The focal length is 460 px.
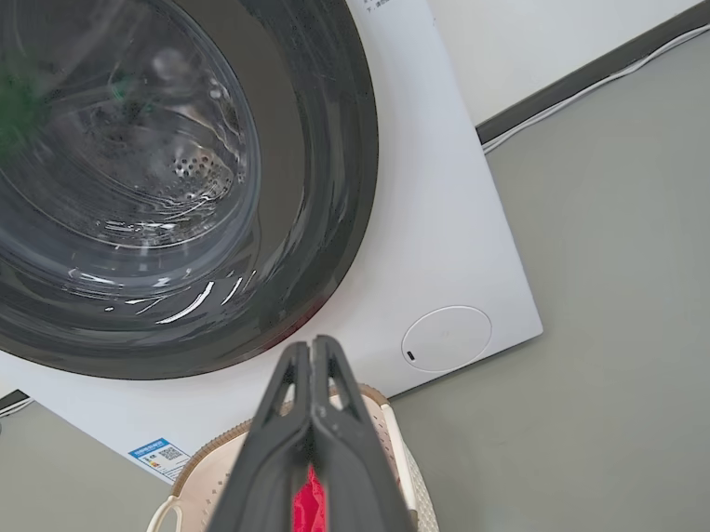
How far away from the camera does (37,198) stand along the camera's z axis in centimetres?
40.9

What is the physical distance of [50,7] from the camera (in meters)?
0.314

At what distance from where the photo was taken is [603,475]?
46.5cm

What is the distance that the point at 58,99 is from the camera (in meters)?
0.368

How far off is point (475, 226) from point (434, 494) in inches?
11.86

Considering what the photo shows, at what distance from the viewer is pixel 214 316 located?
0.439 meters

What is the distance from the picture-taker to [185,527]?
51.1 centimetres

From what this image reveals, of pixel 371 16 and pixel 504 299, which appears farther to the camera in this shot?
pixel 504 299

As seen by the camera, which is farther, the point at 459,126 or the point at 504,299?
the point at 504,299

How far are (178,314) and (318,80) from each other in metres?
0.265

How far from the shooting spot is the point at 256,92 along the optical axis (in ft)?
1.047

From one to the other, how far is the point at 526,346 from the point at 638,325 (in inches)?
4.93

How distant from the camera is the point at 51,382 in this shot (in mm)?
497

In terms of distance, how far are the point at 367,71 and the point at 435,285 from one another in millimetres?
250

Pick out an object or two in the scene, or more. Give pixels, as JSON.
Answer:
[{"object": "basket", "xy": [420, 498]}]

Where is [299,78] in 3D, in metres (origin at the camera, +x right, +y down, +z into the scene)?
(-0.038, -0.129, 0.313)

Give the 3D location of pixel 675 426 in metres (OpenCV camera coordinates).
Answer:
(0.311, 0.157, 0.470)
